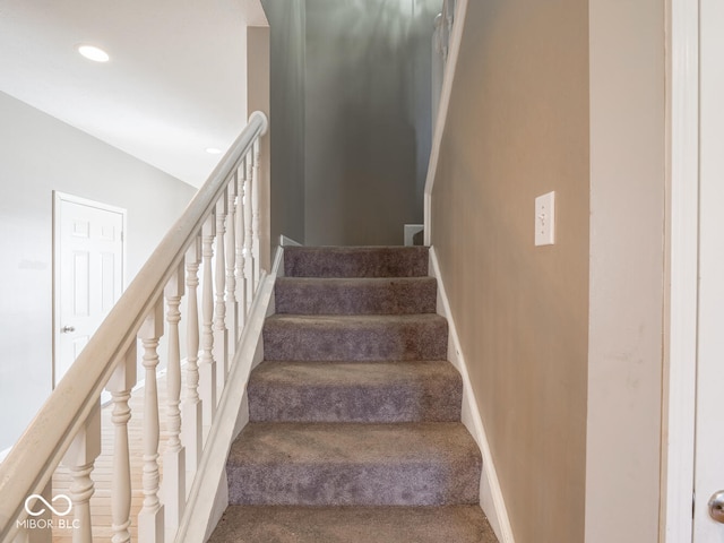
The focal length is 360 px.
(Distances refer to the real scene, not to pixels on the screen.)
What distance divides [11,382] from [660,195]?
3.47m

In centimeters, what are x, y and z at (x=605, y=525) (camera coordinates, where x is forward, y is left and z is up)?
(66, -45, -47)

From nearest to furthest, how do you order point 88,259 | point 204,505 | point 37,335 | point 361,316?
point 204,505, point 361,316, point 37,335, point 88,259

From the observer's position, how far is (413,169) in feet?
11.1

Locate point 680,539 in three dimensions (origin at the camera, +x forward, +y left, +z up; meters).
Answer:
(0.63, -0.56, -0.47)

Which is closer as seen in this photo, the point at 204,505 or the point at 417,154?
the point at 204,505

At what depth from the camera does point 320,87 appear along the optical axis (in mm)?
3398

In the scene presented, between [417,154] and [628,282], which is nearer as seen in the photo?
[628,282]

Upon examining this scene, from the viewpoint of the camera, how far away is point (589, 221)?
26.1 inches

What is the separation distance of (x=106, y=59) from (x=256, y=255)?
1.55m

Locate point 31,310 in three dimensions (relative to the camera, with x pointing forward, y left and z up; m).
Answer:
(2.56, 2.36, -0.28)

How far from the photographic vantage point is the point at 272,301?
1.84 metres

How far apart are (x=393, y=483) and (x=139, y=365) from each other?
3.27 m

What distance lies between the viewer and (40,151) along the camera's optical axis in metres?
2.66

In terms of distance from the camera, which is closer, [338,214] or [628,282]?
[628,282]

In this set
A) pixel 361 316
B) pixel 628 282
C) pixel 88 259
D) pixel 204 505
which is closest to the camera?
pixel 628 282

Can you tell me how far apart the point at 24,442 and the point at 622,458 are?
0.98 metres

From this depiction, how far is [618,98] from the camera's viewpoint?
0.65 meters

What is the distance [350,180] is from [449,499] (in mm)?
2772

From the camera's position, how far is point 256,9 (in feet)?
5.58

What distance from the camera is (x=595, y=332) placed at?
66cm

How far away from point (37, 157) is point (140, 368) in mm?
2027

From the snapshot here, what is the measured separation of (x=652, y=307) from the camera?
645 millimetres
